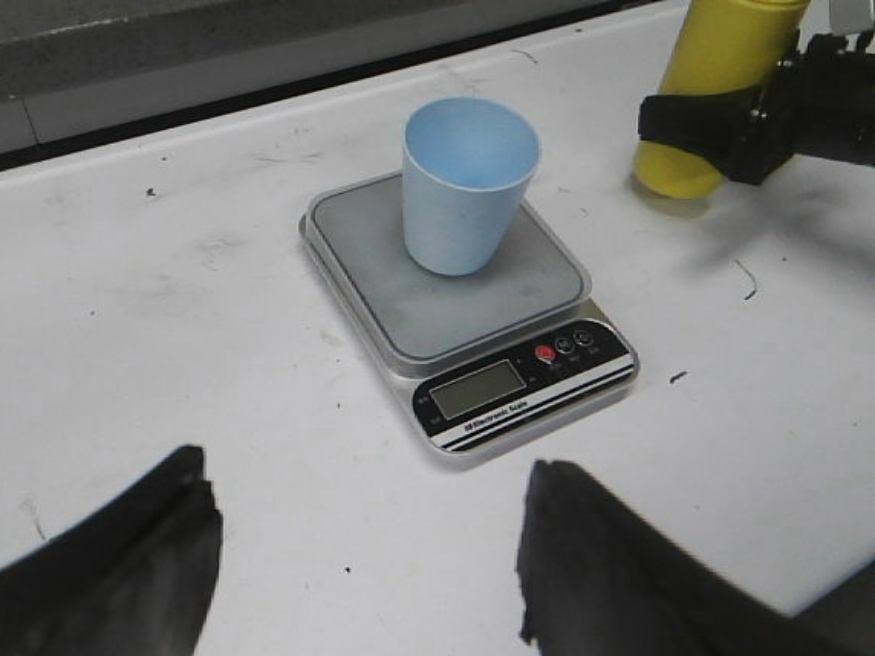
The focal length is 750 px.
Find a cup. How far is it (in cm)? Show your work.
Pixel: (471, 152)
Endpoints: (471, 98), (471, 272)
Size in pixels = 272 - 98 = 174 px
True size ≈ 9.9 cm
Distance = focal length * true size / size in pixels = 750 * 9.9 / 174 = 42.7 cm
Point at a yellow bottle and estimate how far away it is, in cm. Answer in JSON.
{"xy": [733, 42], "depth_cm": 45.4}
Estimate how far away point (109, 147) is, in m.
0.554
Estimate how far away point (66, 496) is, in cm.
39.3
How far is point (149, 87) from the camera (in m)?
0.547
